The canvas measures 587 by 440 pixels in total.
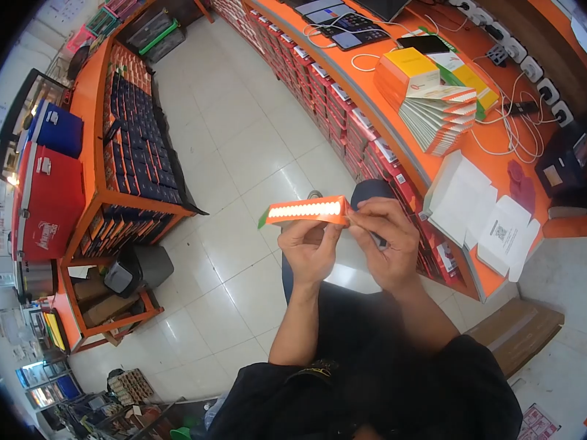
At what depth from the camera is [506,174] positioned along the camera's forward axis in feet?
1.240

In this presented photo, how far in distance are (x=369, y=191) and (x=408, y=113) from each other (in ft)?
0.977

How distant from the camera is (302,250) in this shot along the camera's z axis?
0.985 ft

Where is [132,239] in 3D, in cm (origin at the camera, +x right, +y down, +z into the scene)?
(-104.2, 11.3, 117.2)

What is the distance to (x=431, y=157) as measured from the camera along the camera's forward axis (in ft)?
1.355

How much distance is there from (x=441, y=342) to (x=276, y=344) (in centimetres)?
29.1

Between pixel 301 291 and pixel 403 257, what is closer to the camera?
pixel 403 257

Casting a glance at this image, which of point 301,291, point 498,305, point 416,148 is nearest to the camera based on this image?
point 301,291

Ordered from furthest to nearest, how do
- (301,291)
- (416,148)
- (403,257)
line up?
1. (416,148)
2. (301,291)
3. (403,257)

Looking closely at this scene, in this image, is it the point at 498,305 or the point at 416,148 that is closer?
the point at 416,148

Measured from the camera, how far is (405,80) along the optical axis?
337mm

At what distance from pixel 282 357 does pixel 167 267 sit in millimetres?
1455

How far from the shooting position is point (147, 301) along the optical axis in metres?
1.346

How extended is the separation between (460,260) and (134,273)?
1.516 meters

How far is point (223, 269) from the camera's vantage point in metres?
1.346

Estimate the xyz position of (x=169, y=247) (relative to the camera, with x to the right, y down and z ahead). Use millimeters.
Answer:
(-922, 194, 1479)

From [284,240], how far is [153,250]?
1.582 meters

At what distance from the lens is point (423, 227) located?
540 mm

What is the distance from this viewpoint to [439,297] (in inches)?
45.31

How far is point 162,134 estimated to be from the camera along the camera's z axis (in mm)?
1401

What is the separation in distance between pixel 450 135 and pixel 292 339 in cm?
46.7

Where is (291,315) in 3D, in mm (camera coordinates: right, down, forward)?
(-4, 153, 337)

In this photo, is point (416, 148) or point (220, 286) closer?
point (416, 148)
